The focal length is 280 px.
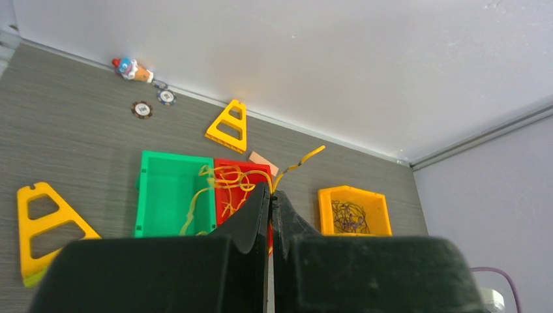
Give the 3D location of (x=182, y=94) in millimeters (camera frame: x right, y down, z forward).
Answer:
(-209, -139, 628)

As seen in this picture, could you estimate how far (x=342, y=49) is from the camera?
564mm

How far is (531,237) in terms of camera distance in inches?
28.62

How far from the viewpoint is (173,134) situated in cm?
57.8

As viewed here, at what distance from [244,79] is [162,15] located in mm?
206

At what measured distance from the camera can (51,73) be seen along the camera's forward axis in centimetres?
50.1

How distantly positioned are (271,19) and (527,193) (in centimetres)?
80.8

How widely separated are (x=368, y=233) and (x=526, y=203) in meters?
0.44

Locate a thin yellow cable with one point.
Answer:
(222, 177)

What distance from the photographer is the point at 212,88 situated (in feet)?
2.13

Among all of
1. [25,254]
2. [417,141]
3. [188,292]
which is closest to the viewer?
[188,292]

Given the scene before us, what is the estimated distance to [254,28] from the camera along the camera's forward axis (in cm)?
51.4

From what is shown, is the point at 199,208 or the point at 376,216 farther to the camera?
the point at 376,216

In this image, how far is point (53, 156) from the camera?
452 millimetres

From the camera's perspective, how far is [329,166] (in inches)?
30.98

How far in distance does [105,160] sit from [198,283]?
1.782ft

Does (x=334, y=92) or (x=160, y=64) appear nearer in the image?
(x=160, y=64)

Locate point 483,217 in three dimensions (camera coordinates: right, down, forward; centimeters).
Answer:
(61.4, 18.0, 82.8)
